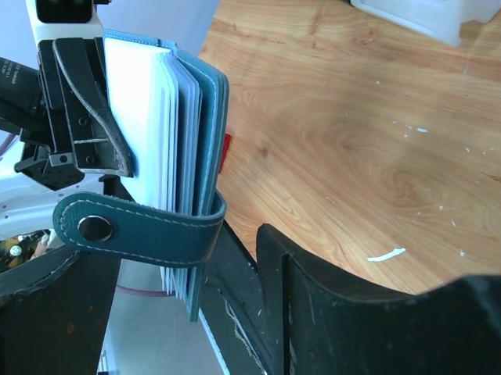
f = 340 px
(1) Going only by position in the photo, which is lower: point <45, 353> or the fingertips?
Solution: point <45, 353>
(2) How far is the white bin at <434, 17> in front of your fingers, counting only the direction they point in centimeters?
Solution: 16.5
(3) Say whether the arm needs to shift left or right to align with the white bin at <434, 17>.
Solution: right
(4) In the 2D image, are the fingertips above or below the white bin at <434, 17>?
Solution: below
